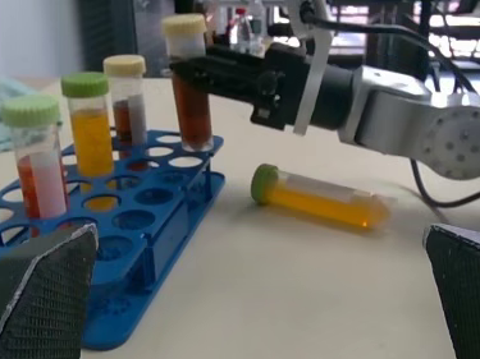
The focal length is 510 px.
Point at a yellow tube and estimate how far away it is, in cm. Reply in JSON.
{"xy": [346, 206], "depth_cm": 38.8}
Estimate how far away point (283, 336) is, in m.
0.286
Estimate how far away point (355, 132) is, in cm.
38.9
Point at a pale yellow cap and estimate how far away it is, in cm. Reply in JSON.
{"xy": [127, 65], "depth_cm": 41.8}
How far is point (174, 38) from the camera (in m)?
0.389
